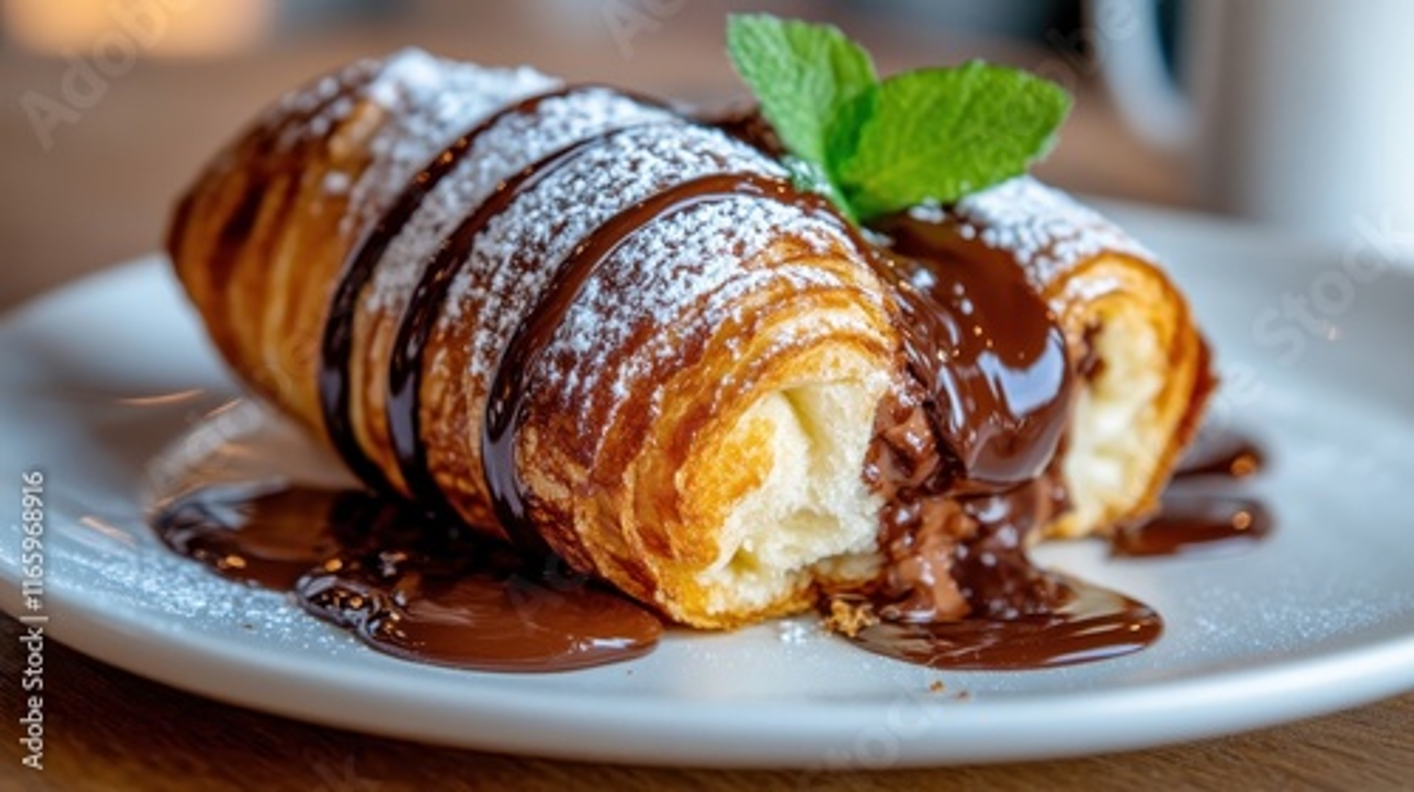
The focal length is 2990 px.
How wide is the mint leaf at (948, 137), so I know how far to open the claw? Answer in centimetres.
1.6 centimetres

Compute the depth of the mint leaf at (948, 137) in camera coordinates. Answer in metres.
0.385 metres

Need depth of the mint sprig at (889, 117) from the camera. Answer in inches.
15.3 inches

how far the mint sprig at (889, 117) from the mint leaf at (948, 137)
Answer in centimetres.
0.8 centimetres

